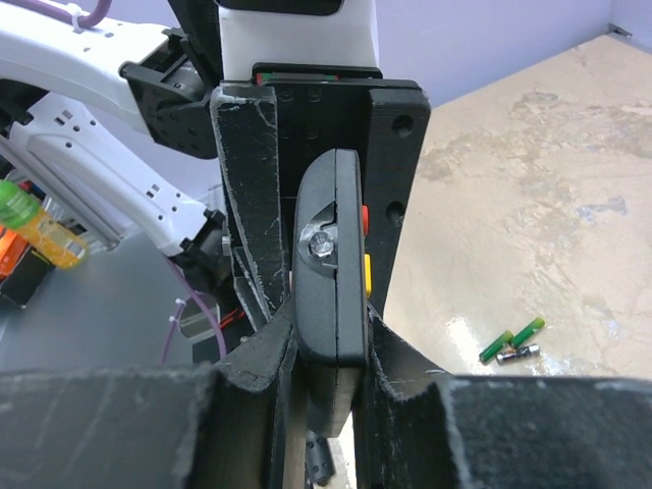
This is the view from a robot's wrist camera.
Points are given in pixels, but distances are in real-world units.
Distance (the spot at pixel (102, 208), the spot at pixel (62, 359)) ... 10.3 inches
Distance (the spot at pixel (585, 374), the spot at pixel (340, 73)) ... 5.3 inches
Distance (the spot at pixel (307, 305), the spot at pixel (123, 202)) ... 16.8 inches
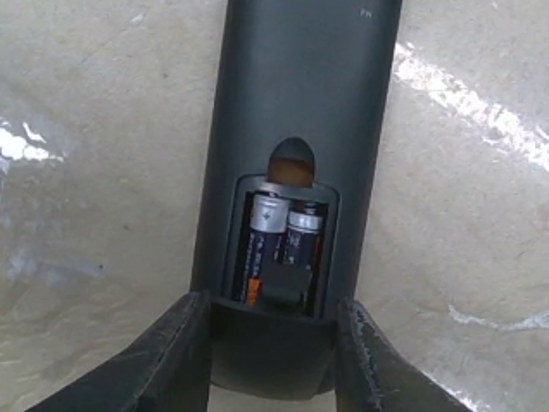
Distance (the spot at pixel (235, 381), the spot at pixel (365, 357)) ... 3.3 inches
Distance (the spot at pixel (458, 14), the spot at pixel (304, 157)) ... 2.5 inches
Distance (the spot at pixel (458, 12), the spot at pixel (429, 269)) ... 3.0 inches
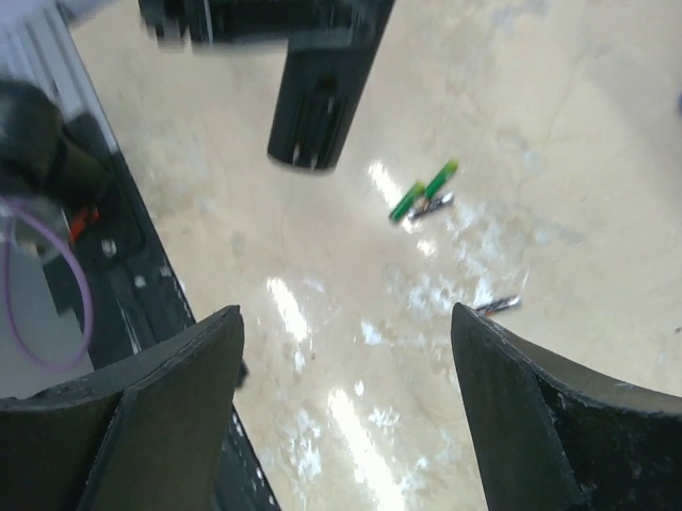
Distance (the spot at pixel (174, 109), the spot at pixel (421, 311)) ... 14.1 inches
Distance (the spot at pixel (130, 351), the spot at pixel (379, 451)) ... 10.0 inches
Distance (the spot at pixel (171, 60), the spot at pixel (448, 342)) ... 17.7 inches
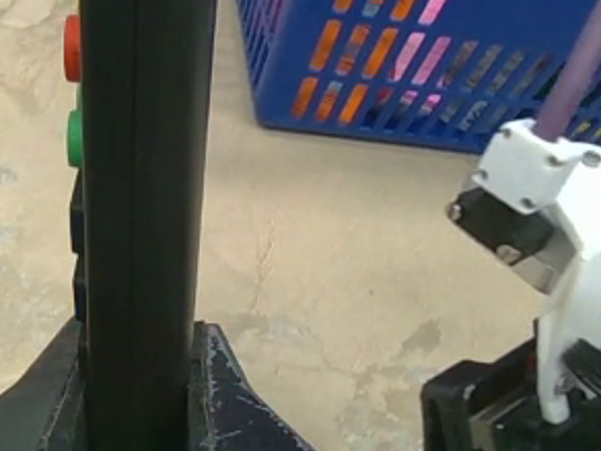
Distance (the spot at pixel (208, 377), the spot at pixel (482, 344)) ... 13.8 inches
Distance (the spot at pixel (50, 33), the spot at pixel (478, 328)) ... 11.9 inches
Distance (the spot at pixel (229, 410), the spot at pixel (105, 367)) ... 0.6 inches
